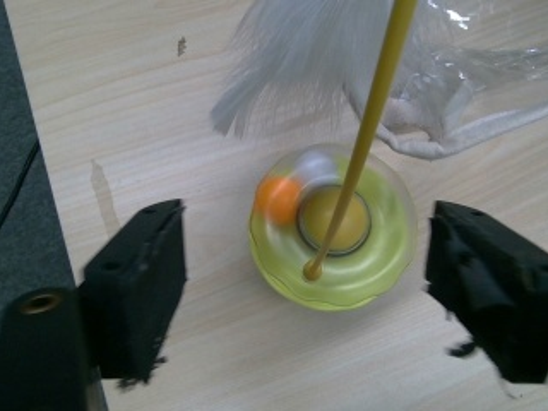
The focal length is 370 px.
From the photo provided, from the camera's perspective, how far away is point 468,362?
228 millimetres

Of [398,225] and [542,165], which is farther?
[542,165]

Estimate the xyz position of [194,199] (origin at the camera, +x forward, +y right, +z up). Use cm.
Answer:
(24.5, -5.2, 0.4)

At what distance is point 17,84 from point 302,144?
39.83 inches

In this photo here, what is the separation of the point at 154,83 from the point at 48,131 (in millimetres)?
79

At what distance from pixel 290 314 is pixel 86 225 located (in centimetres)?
14.2

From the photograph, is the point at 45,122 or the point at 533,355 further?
the point at 45,122

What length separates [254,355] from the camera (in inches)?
8.83

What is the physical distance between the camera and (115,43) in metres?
0.270

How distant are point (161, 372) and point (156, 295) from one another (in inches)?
6.63

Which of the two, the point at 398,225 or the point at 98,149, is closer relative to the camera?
the point at 398,225

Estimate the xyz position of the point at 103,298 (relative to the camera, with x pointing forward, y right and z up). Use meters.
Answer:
(0.066, -0.030, -0.017)

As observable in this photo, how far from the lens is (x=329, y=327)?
0.754 ft

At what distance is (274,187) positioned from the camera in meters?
0.192

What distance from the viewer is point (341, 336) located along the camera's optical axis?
0.751 ft

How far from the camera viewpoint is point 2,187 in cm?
89.2

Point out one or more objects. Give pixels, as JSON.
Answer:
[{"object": "yellow-green dome toy", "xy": [331, 230]}]

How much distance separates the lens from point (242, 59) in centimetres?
26.9
